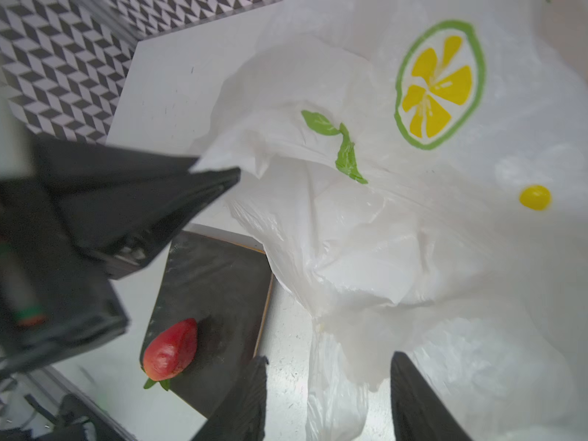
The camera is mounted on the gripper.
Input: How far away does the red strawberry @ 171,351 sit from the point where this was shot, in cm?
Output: Roughly 30.4 cm.
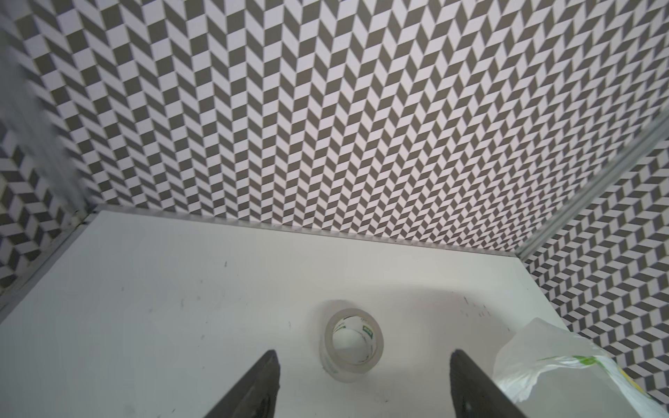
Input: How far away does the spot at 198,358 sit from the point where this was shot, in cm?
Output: Roughly 35.0 cm.
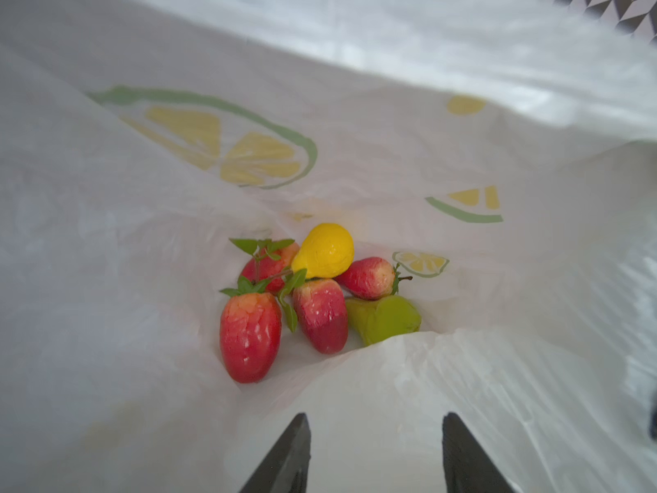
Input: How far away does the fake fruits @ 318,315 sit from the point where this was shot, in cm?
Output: Roughly 27.7 cm.
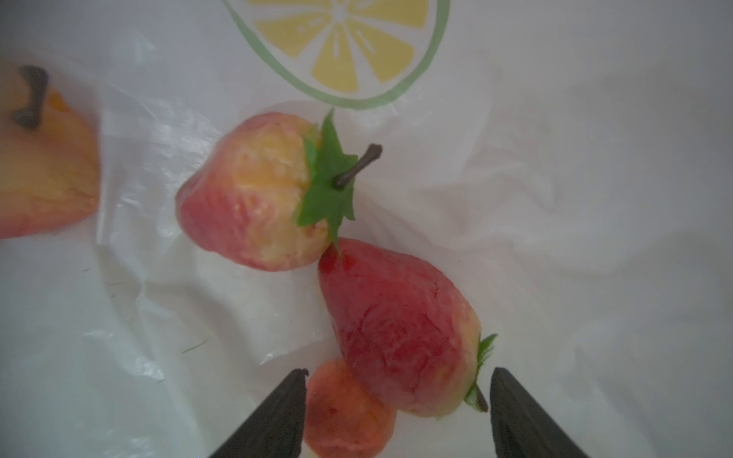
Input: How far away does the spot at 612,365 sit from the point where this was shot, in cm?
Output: Roughly 15.9 cm.
